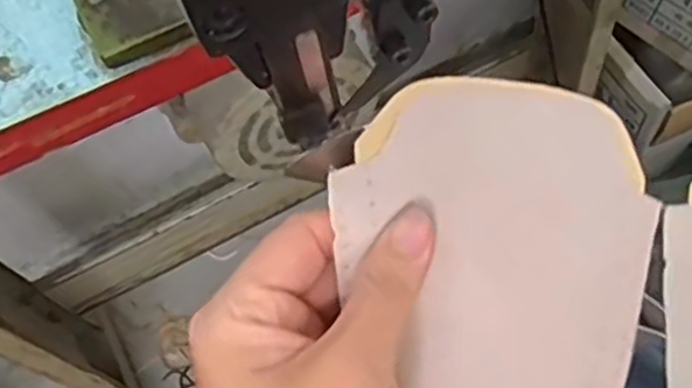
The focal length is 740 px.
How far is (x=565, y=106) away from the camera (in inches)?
9.09

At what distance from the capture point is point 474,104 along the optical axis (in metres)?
0.229

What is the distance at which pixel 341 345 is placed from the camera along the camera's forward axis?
200mm

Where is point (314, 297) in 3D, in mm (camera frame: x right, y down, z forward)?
(-9, 33, 234)

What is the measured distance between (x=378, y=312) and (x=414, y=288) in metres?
0.015

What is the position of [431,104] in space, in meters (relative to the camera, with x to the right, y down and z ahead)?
(0.027, -0.027, 0.227)

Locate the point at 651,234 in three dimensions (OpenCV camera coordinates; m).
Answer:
(0.100, 0.013, 0.234)

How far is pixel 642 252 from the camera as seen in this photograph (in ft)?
0.766

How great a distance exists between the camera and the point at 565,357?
0.234 m

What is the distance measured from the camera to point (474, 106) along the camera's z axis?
0.229 meters

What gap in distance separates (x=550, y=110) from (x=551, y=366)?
83 millimetres

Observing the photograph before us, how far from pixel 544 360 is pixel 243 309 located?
0.099 m

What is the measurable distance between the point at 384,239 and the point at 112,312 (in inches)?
41.43

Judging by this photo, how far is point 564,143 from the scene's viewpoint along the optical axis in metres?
0.233

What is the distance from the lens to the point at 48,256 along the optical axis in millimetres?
1150

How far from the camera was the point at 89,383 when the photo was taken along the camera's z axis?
39.09 inches
